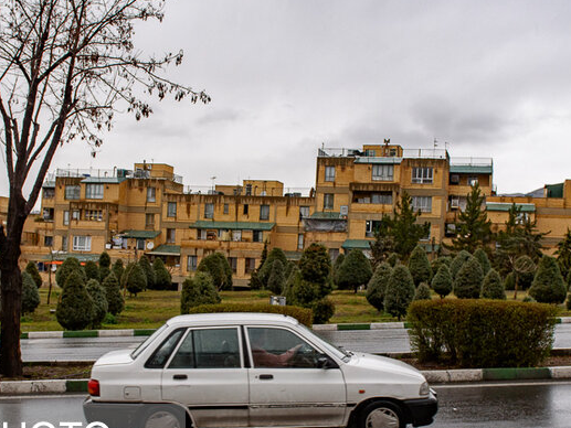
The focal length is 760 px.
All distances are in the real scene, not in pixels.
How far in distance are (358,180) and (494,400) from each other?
5543 cm

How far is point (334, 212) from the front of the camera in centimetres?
6642

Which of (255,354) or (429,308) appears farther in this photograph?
(429,308)

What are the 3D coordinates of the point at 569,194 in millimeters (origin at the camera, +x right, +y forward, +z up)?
(24869, 64452, 1707)

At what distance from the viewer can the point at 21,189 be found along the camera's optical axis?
12.9 metres

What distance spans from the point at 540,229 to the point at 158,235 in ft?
115

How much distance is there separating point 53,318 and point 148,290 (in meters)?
23.8

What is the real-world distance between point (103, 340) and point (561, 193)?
178 ft

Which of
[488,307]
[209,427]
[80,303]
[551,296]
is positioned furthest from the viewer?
[551,296]

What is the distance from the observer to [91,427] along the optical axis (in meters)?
9.22

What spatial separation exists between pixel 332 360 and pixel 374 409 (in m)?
0.70

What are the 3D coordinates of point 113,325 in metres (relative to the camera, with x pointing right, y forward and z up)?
(-5.98, 26.93, -3.93)

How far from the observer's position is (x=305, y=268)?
26460mm

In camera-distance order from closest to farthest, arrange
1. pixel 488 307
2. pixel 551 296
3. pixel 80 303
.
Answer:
pixel 488 307 < pixel 80 303 < pixel 551 296

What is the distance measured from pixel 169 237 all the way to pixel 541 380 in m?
62.7

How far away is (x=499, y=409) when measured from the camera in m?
10.0

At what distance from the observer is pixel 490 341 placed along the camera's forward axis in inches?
502

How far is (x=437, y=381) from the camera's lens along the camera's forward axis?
482 inches

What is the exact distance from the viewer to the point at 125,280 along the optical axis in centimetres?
4222

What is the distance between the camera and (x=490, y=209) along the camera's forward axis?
62.4m

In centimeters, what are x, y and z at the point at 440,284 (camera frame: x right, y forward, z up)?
(705, 3389, -320)

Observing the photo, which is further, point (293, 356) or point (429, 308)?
point (429, 308)

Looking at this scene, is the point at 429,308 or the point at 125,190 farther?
the point at 125,190
